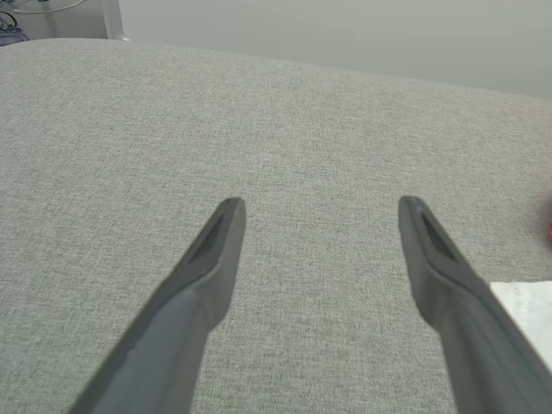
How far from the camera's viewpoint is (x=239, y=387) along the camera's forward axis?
17.1 centimetres

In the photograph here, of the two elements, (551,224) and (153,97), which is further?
(153,97)

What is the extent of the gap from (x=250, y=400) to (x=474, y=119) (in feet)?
0.995

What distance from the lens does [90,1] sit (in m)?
1.383

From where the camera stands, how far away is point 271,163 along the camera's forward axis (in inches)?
10.41

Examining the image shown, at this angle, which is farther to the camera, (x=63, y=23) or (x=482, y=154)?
(x=63, y=23)

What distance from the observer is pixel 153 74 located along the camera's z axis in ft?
1.129

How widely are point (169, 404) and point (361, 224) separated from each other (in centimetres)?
18.2

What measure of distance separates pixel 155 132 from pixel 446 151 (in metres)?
0.220

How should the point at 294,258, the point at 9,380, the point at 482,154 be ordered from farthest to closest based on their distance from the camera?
1. the point at 482,154
2. the point at 294,258
3. the point at 9,380

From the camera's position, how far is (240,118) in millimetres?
299

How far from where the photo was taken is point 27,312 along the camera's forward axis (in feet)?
0.608

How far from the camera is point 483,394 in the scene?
0.191 ft

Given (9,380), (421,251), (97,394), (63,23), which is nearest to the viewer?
(97,394)

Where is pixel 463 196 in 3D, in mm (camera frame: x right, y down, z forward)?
(129, -7, 257)

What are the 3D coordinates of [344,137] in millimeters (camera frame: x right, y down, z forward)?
(53, -54, 293)

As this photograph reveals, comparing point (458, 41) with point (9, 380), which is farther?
point (458, 41)

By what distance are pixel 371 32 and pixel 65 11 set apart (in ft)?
3.877

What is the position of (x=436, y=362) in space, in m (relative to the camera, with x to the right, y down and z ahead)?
(0.076, 0.074, 0.182)

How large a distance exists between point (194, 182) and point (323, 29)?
0.457 meters

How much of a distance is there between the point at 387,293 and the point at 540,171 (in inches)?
7.25

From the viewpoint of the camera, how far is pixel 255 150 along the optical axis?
273 mm

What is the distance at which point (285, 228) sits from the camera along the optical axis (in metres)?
0.226
